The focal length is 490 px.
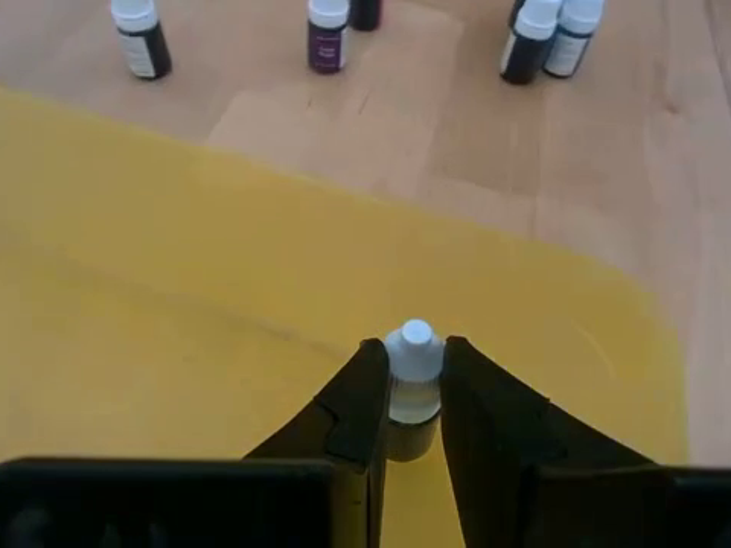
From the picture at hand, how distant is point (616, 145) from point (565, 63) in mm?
52

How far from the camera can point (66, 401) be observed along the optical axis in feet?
0.463

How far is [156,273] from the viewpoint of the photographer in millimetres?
169

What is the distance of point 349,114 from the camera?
0.740ft

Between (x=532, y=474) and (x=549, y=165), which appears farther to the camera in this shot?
(x=549, y=165)

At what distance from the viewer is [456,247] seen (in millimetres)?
190

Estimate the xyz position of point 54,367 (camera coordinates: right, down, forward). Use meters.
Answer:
(-0.095, 0.029, 0.146)

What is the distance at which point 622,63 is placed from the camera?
271 millimetres

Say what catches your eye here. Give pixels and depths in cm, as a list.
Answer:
- white-capped bottle (413, 366): 9.9 cm

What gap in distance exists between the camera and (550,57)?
0.818 feet

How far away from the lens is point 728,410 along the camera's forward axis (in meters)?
0.163

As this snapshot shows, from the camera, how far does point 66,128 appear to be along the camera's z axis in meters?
0.203

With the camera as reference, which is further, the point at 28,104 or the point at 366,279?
the point at 28,104

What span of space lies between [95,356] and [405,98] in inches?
6.81

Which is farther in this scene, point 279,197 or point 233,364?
point 279,197

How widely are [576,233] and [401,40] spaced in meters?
0.141

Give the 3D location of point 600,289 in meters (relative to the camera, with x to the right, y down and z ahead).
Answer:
(0.087, 0.006, 0.185)

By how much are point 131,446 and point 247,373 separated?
0.038 m
